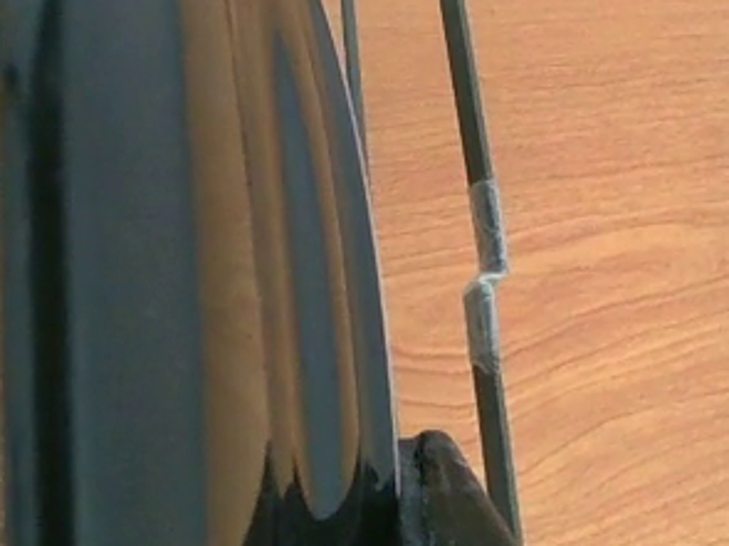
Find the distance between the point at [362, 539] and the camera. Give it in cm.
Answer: 7.4 centimetres.
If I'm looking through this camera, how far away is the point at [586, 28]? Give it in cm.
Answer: 37.4 centimetres, roughly.
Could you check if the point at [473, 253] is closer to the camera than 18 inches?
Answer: yes
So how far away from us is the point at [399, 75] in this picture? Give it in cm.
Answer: Maybe 34.1 centimetres.
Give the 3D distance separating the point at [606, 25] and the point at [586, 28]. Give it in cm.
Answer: roughly 1.0 centimetres
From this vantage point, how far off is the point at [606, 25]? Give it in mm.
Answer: 378 millimetres.
